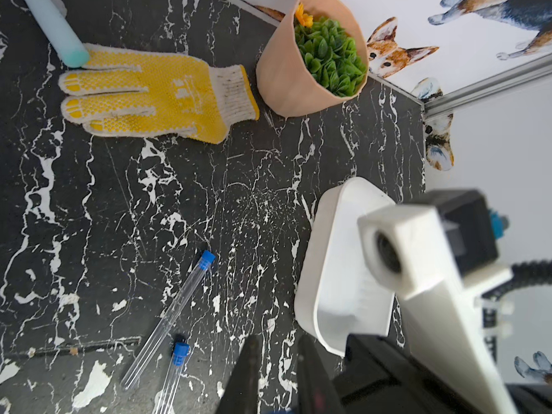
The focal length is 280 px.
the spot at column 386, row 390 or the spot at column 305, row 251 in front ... the spot at column 386, row 390
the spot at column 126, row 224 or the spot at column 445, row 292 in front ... the spot at column 445, row 292
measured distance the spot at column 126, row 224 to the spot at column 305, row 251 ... 0.262 m
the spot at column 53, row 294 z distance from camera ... 0.285 m
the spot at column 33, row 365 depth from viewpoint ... 0.274 m
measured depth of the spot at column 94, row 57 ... 0.307 m
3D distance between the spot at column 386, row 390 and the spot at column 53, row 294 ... 0.312 m
